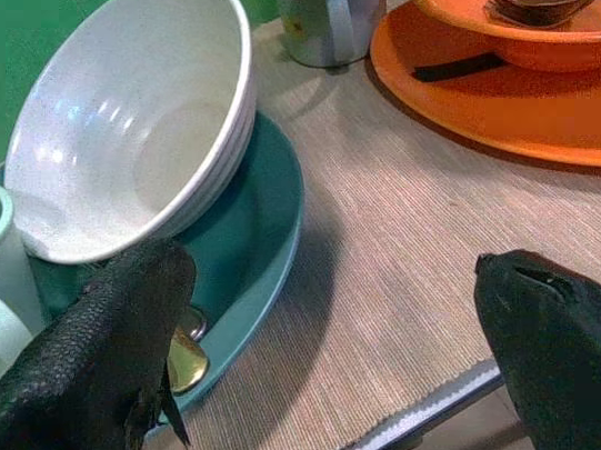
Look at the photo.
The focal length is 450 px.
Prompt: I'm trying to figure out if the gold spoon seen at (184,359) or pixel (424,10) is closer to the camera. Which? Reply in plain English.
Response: Looking at the gold spoon seen at (184,359) and pixel (424,10), what sits nearer the lens is the gold spoon seen at (184,359).

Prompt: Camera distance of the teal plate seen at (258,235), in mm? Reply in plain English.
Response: From the viewpoint of this photo, the teal plate seen at (258,235) is 213 millimeters away.

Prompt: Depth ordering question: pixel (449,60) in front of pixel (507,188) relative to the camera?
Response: no

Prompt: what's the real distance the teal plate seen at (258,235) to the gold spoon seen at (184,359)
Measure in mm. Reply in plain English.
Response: Taking depth into account, the teal plate seen at (258,235) and the gold spoon seen at (184,359) are 67 millimeters apart.

